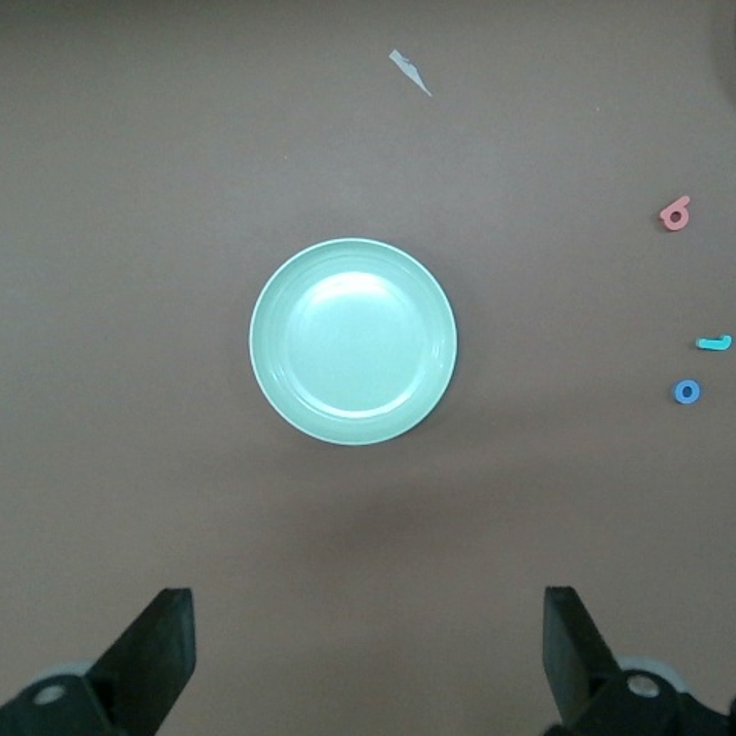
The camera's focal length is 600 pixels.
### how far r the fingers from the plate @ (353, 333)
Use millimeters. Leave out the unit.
436

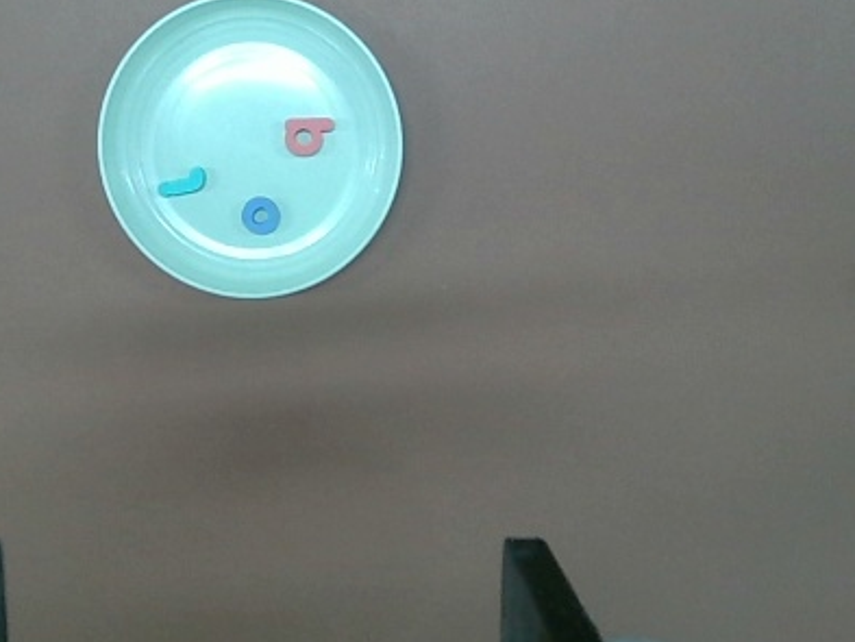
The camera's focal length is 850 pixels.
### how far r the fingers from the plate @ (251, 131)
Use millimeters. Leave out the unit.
423

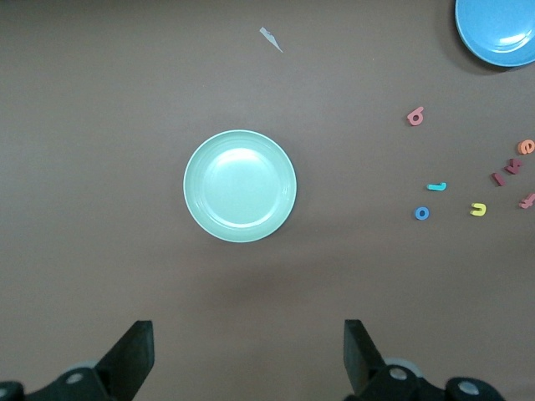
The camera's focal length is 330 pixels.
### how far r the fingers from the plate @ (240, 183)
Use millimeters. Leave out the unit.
436

